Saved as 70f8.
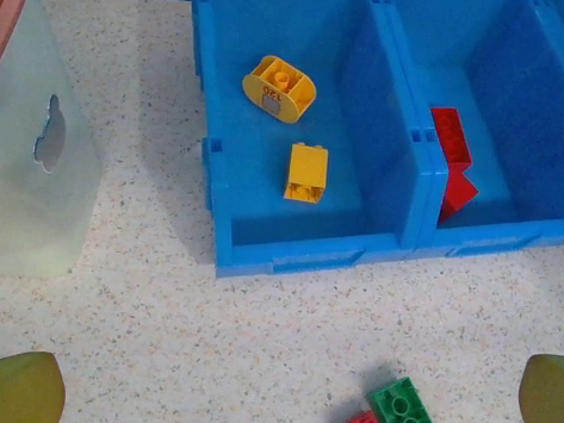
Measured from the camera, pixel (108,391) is 339 millimeters away.
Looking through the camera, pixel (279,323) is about 376 millimeters away.
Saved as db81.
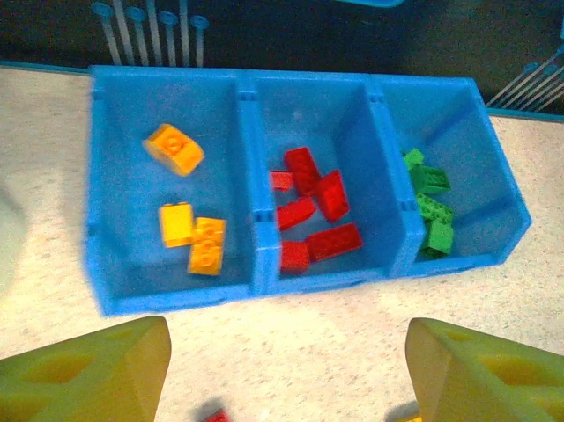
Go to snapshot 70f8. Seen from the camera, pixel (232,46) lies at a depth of 439 millimeters.
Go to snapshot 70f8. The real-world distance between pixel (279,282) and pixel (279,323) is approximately 34 millimeters.
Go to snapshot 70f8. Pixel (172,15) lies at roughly 493 millimeters from the camera.
